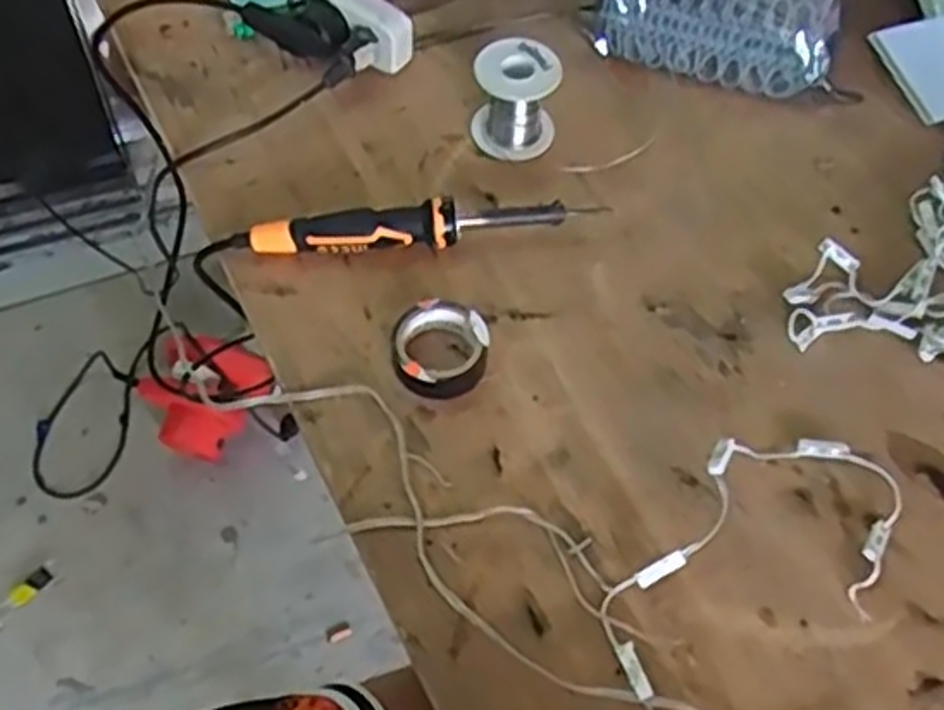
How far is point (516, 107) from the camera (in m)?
0.63
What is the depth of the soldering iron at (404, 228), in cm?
60.5
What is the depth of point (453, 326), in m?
0.55
